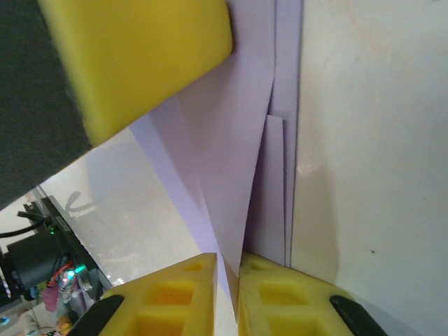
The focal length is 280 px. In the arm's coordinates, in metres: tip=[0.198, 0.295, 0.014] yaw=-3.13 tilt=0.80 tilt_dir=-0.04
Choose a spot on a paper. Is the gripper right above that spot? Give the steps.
Paper: pixel (264, 229)
Spot straight below the gripper: (226, 266)
Gap right in the picture ≈ 0.012 m
Gap up in the picture ≈ 0.021 m
Picture right, in the arm's axes = (cos(yaw), sin(yaw)) = (cos(-3.13), sin(-3.13)) = (-1.000, -0.012)
Picture up, in the arm's axes = (-sin(yaw), cos(yaw)) = (0.012, -1.000)
Move = gap right · picture right + gap up · picture up = 0.012 · (-1.000, -0.012) + 0.021 · (0.012, -1.000) = (-0.012, -0.021) m
Goal = tip + move = (0.198, 0.295) + (-0.012, -0.021) = (0.186, 0.274) m
Length of the move = √((-0.012)² + (-0.021)²) = 0.024 m
Lined up (within 0.02 m)? 0.024 ≥ 0.02, so no
